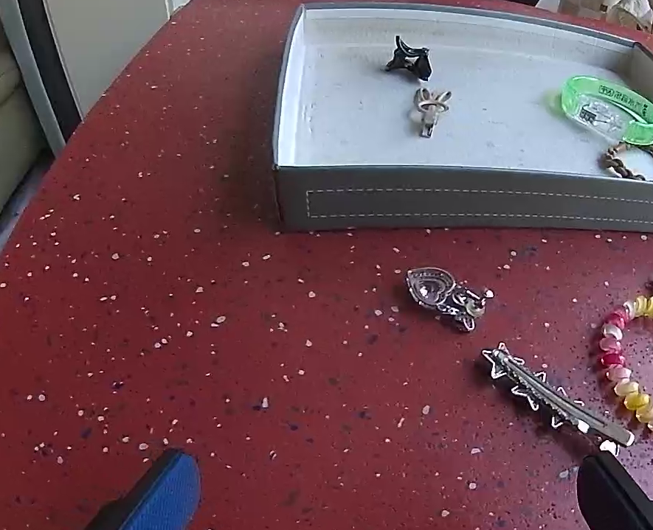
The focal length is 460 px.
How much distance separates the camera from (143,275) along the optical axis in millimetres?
194

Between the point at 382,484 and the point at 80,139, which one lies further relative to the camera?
the point at 80,139

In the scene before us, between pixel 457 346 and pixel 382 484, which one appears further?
pixel 457 346

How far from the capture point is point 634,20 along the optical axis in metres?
0.688

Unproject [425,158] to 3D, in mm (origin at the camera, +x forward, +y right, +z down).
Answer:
(227, 50, -56)

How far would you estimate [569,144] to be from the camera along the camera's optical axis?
0.238 meters

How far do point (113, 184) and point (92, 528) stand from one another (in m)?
0.208

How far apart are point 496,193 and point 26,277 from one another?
0.232 metres

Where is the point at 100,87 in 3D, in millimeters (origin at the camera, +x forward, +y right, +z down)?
(830, -484, -384)

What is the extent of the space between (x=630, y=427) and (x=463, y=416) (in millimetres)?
68

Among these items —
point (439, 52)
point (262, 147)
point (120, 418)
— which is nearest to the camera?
point (120, 418)

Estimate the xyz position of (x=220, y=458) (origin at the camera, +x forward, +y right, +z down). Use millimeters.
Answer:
(141, -37, 64)

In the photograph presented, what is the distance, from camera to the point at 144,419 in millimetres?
152

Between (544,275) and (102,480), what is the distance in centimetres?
19.7

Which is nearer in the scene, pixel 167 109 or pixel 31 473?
pixel 31 473

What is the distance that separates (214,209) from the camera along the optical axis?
0.217 m

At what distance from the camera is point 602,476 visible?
8.0 cm

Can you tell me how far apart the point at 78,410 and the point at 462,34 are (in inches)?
13.86

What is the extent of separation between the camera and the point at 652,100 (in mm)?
288

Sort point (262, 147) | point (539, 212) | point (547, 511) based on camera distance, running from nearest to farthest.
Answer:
point (547, 511), point (539, 212), point (262, 147)

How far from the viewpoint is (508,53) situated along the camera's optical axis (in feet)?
1.054

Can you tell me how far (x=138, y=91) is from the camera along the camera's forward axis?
31.0 centimetres

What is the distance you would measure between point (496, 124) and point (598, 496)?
8.65 inches
